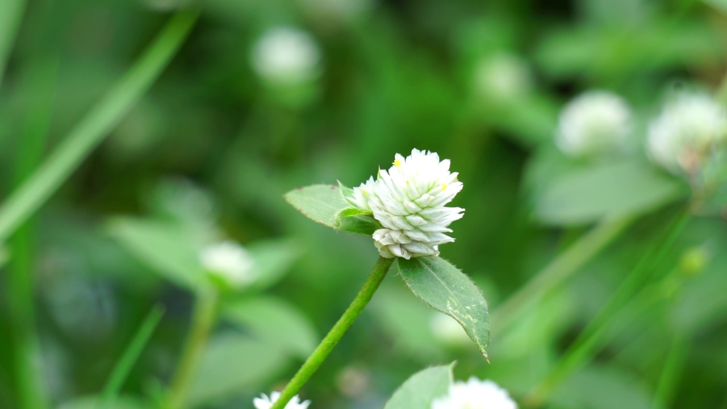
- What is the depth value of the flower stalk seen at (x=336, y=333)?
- around 7.0 in
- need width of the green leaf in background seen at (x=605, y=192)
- around 0.6 in
